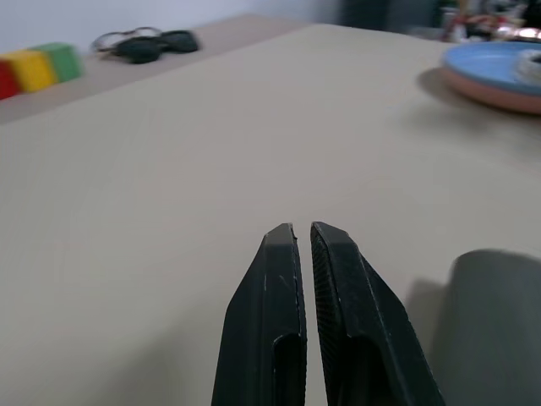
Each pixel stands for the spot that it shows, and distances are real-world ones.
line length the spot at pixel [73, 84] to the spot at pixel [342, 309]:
511 mm
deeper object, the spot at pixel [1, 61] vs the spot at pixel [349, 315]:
The spot at pixel [1, 61]
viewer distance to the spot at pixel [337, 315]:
63 mm
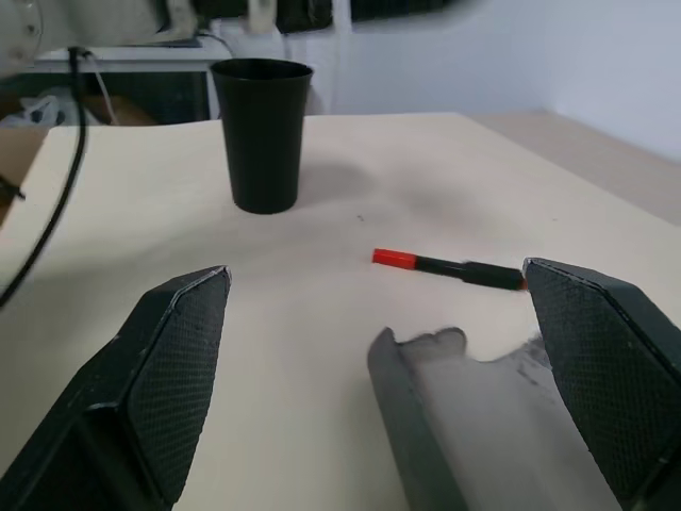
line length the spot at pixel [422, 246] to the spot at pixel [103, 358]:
296 mm
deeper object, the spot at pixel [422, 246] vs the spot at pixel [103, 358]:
The spot at pixel [422, 246]
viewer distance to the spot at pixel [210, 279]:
89 mm
